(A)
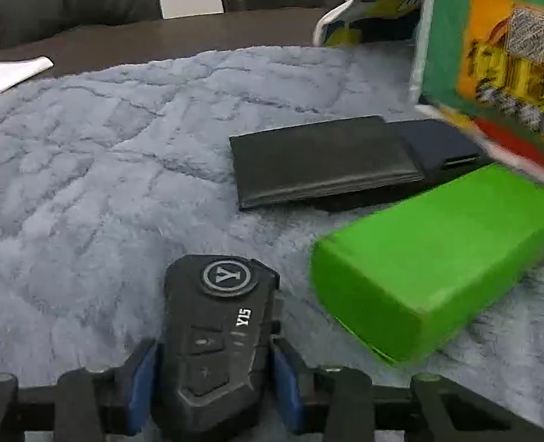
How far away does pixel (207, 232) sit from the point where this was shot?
0.204m
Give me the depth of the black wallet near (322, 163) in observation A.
0.236m
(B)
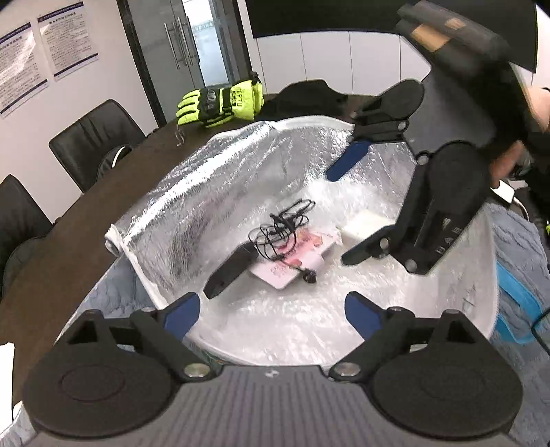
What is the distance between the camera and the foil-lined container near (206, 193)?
0.297m
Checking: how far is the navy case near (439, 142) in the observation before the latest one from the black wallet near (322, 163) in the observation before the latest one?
0.089m
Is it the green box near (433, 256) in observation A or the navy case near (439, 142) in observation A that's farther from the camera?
the navy case
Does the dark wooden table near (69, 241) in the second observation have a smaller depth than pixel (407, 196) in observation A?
nope
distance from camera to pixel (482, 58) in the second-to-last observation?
0.284m
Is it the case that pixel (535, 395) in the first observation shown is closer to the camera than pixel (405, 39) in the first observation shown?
yep
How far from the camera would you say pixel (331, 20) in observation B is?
1.419m
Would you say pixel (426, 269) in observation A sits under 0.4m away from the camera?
yep
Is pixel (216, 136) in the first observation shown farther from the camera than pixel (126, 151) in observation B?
nope
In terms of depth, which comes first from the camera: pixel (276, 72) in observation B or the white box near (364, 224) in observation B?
the white box near (364, 224) in observation B
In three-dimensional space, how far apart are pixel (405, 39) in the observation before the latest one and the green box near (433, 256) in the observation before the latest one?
0.505m
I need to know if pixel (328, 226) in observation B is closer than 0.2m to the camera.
nope
